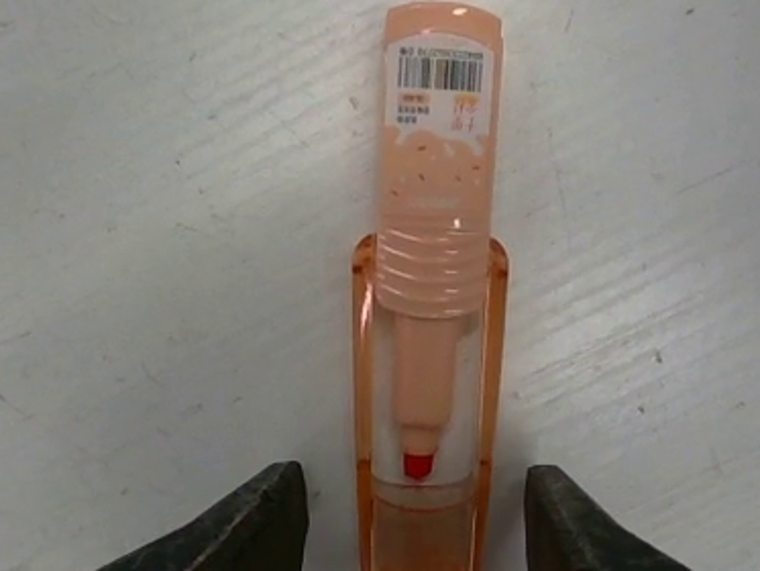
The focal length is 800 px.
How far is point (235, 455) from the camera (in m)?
0.148
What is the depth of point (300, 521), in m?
0.147
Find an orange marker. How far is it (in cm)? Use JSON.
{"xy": [430, 270], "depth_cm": 13.2}
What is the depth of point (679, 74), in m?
0.141
